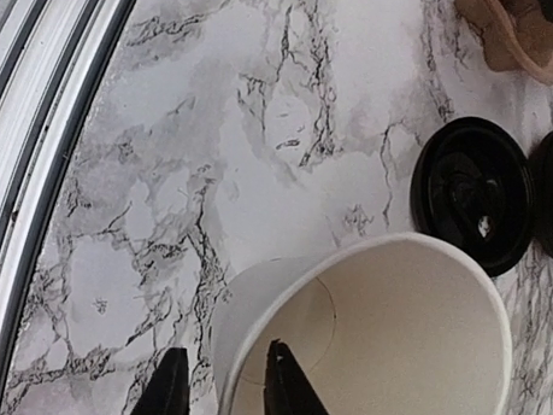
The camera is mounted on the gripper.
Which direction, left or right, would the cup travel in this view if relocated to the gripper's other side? left
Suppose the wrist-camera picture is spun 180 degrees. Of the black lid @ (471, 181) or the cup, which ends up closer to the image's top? the cup
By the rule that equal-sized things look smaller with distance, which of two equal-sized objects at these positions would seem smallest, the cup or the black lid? the black lid
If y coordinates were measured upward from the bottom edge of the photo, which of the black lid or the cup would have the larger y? the black lid
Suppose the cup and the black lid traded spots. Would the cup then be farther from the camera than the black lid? yes
